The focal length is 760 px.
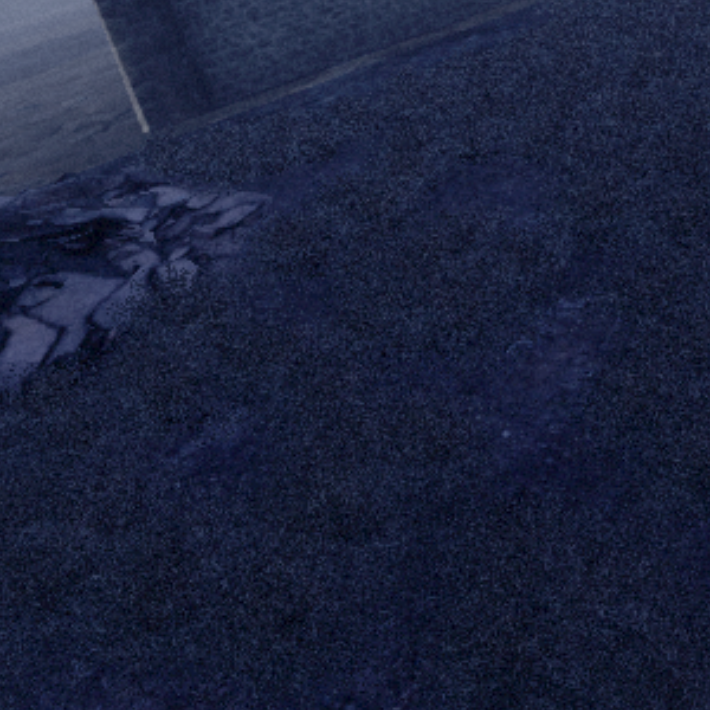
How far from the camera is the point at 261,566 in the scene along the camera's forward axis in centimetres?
420

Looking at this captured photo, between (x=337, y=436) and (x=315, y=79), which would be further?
(x=315, y=79)

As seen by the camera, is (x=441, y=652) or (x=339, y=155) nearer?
(x=441, y=652)

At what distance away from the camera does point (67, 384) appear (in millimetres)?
6632

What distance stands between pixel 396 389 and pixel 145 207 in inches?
257

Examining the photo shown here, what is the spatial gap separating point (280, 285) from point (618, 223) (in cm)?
336

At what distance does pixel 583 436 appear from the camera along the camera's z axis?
4.80 m

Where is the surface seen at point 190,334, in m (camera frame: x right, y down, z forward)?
(-1.38, -0.21, 6.57)

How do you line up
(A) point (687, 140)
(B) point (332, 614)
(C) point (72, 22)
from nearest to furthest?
(B) point (332, 614) < (A) point (687, 140) < (C) point (72, 22)

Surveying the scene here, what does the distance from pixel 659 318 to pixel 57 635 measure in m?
4.06

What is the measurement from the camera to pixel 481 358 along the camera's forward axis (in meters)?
5.55

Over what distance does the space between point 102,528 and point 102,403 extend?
1.22 meters

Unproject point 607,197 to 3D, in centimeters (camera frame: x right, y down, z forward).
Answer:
(222, -139, 643)

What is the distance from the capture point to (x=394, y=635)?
13.1 feet

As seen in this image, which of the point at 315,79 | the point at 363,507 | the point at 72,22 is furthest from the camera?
the point at 72,22

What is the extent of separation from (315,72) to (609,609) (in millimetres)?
13808

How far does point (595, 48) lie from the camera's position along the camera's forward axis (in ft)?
33.5

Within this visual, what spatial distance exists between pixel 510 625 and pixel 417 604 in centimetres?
68

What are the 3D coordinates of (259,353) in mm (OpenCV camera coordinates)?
(-766, -51, 6292)

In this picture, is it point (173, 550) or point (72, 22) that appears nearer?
point (173, 550)

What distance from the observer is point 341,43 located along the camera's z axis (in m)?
15.1

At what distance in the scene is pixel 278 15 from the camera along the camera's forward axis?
573 inches

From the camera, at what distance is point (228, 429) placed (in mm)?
5804
